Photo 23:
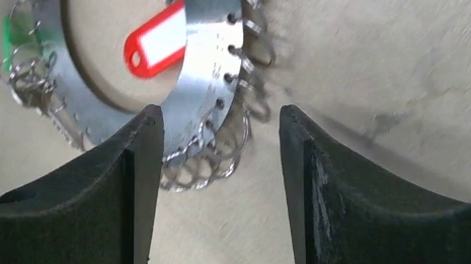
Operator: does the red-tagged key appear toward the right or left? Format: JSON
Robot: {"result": "left"}
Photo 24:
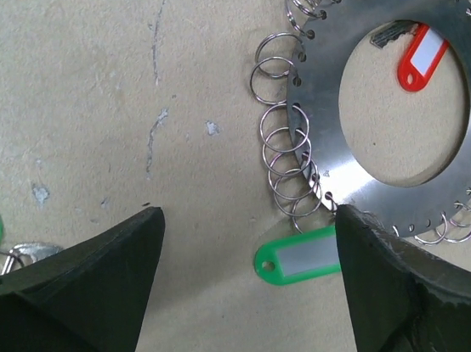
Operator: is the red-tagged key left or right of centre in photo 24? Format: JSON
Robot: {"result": "right"}
